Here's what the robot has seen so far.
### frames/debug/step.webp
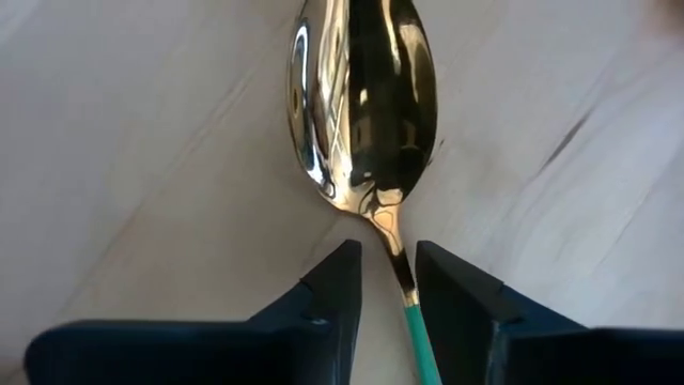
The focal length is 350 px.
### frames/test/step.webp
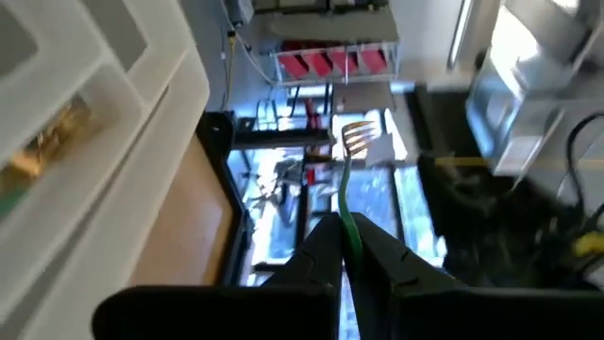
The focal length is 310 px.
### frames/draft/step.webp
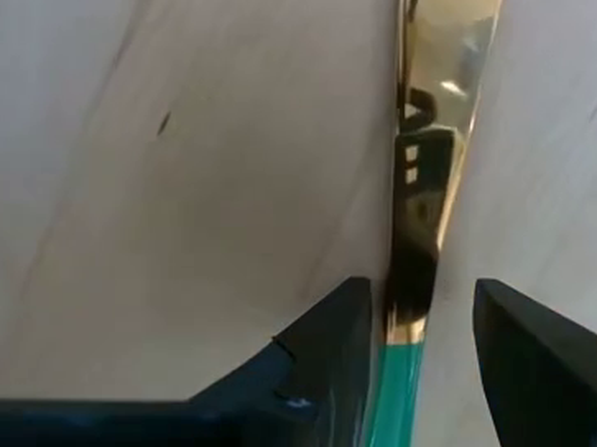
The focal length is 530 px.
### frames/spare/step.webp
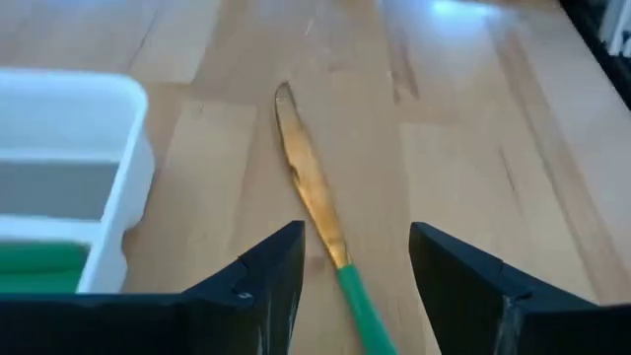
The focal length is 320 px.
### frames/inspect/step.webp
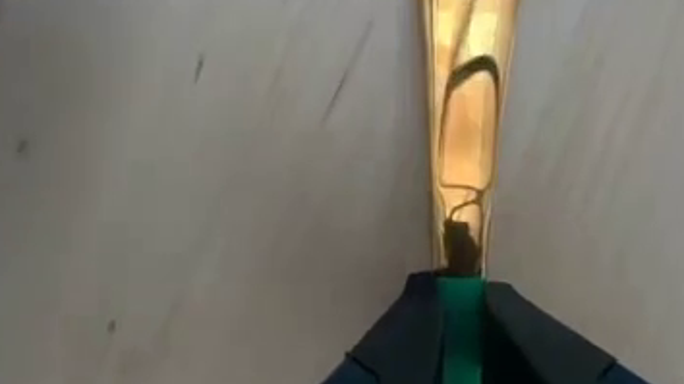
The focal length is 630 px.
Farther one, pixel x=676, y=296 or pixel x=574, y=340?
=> pixel x=676, y=296
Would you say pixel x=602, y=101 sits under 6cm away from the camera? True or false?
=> false
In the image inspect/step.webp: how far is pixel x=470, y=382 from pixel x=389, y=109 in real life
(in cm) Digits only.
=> 5.0
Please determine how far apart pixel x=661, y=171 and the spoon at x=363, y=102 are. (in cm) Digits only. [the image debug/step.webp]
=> 11.7
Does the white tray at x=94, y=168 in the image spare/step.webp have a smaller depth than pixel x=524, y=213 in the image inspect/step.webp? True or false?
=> false
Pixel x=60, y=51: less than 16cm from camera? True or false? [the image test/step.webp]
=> false
